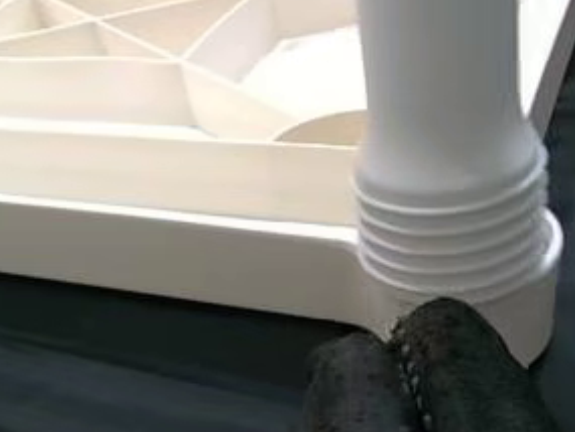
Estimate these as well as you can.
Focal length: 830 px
Comparing point (x=390, y=71) with point (x=23, y=386), the nearer to the camera is point (x=390, y=71).
